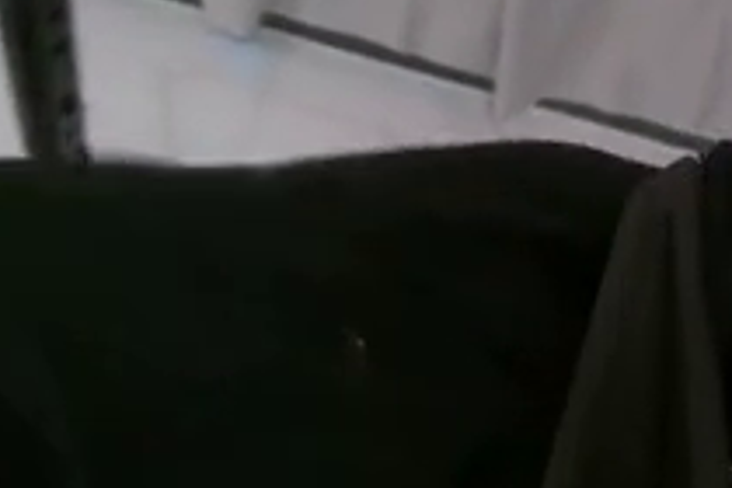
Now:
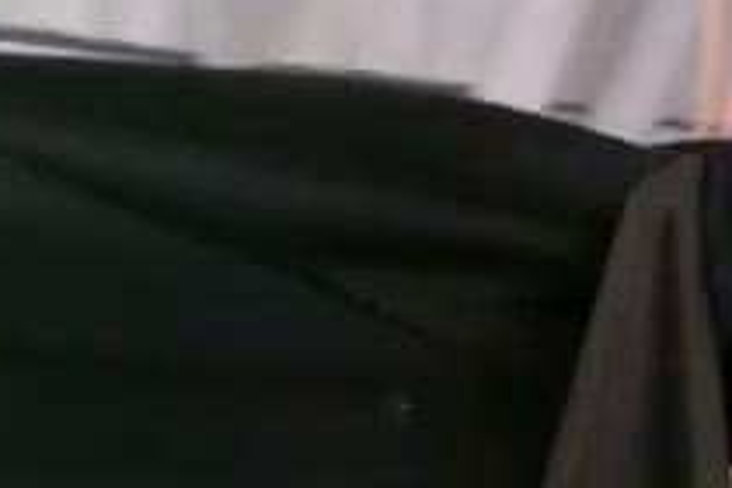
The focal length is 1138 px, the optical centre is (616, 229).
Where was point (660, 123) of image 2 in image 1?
out of view
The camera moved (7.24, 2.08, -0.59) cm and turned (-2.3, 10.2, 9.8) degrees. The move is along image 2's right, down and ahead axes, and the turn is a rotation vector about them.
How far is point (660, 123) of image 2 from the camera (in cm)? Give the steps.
Same point in image 1: out of view, so can't triangulate
Estimated depth ≈ 161.9 cm
